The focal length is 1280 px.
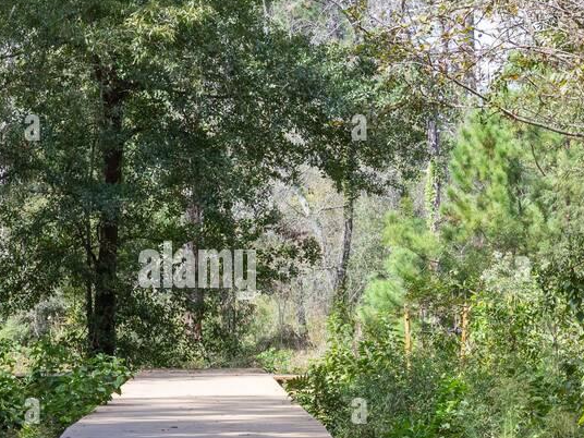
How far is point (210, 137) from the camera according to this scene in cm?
2069

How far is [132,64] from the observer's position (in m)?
19.9

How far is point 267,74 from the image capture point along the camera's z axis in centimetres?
2010

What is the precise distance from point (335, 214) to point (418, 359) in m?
32.4

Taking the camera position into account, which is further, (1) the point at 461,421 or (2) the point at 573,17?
(1) the point at 461,421

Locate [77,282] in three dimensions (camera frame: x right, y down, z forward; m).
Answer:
(-3.56, 1.05, 21.03)

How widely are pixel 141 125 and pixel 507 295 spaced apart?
6.50m

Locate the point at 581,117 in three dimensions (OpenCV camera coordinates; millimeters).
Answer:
(2598, -906, 11844)

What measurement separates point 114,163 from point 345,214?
19.3 m

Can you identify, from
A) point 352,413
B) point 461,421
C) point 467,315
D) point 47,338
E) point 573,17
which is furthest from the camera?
point 47,338

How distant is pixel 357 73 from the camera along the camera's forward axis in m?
20.9

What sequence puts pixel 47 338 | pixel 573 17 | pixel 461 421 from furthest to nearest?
pixel 47 338, pixel 461 421, pixel 573 17

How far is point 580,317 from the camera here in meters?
10.4

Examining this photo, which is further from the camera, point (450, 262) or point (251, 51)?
point (450, 262)

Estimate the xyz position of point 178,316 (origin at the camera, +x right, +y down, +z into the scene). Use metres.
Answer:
(-2.04, 1.75, 22.80)

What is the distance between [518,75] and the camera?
969 cm

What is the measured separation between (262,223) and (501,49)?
40.1ft

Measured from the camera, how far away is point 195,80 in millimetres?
20245

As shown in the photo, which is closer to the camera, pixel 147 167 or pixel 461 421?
pixel 461 421

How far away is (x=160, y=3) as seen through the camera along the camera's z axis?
1978 centimetres

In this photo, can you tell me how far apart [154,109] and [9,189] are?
2690 millimetres

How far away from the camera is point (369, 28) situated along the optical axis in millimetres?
10208

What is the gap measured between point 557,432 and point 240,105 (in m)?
10.6
